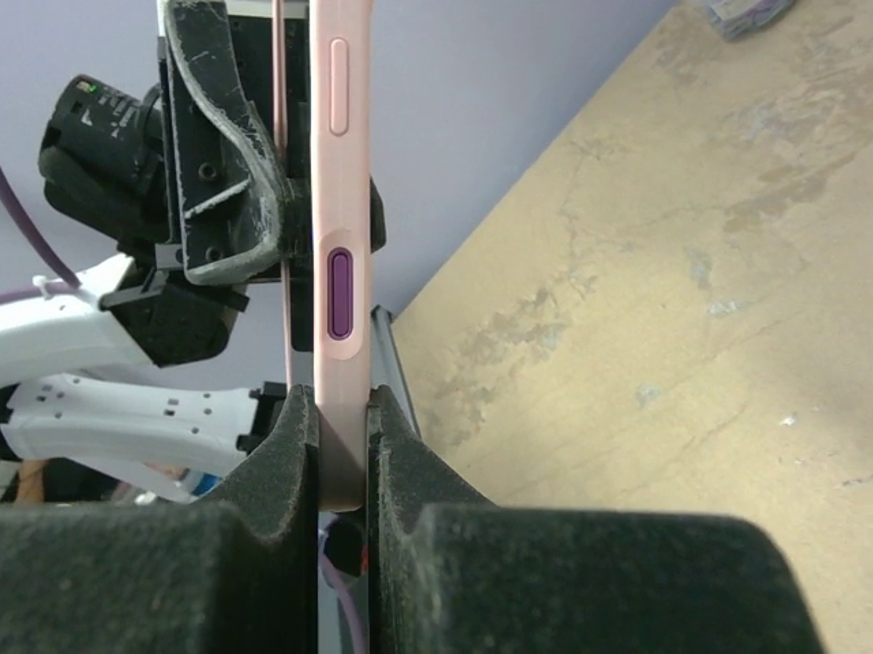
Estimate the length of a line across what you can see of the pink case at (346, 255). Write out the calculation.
True size ≈ 1.1 cm
Edge pixels: (313, 255), (370, 255)
Size in pixels = 370 − 313 = 57 px
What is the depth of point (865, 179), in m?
0.321
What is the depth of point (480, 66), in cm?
60.3
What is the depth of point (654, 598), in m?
0.031
